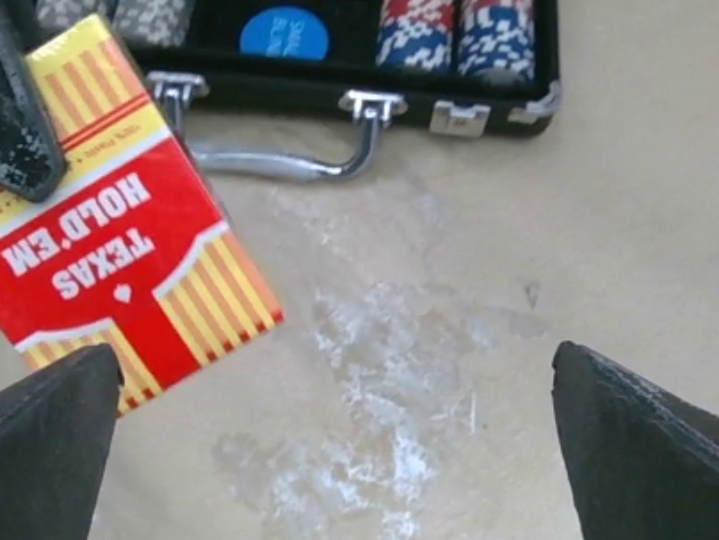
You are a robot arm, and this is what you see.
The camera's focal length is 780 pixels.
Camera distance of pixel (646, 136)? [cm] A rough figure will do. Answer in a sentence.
From the viewpoint of this photo, pixel (646, 136) is 44 cm away.
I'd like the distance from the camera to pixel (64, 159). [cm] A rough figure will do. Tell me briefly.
Pixel (64, 159) sits 19 cm from the camera.
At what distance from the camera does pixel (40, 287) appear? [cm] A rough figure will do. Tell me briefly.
The camera depth at pixel (40, 287) is 19 cm.
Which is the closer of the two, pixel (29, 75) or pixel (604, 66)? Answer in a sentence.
Of pixel (29, 75) and pixel (604, 66), the camera is closer to pixel (29, 75).
